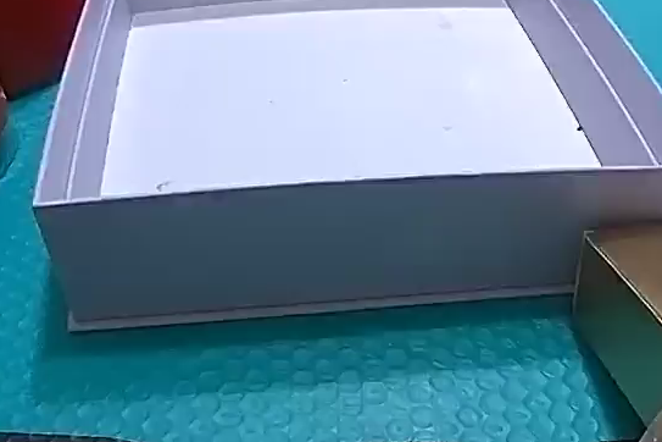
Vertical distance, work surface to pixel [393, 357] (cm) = 0.0
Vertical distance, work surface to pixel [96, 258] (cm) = 3.4
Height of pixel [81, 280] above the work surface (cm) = 2.5
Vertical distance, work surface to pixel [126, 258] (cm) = 3.3
